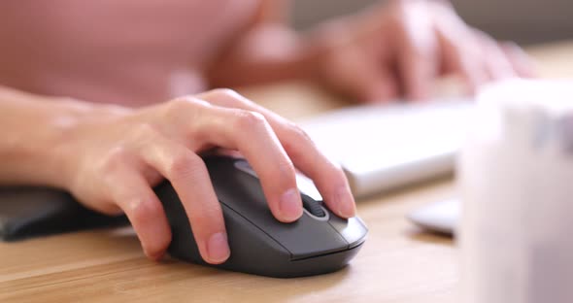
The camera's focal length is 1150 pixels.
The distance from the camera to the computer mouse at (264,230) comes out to 46 cm.
